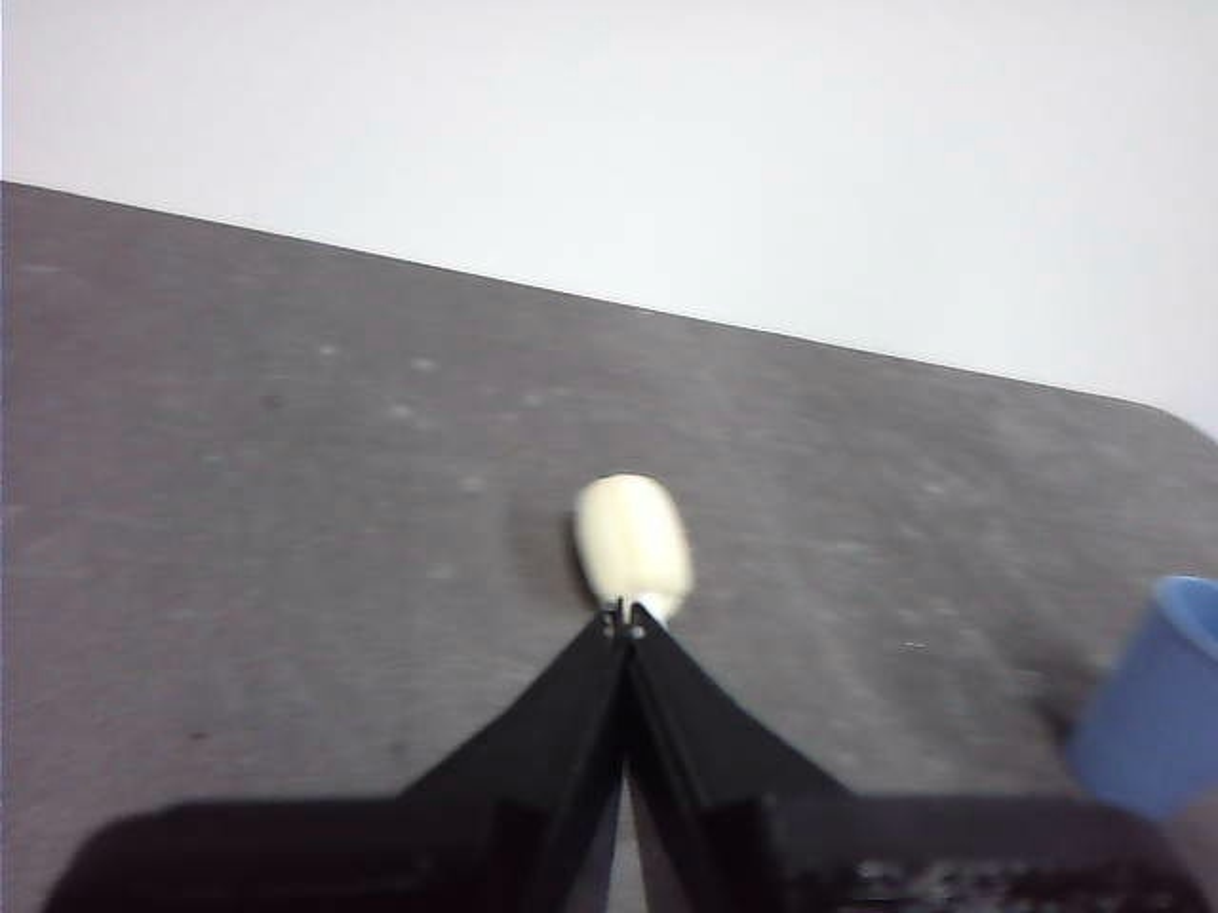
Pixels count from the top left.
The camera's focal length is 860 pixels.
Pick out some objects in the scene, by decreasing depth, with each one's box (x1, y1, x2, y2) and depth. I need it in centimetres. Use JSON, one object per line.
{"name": "pale yellow oval object", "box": [575, 474, 693, 624], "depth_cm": 42.6}
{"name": "blue cup", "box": [1066, 576, 1218, 820], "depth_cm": 40.9}

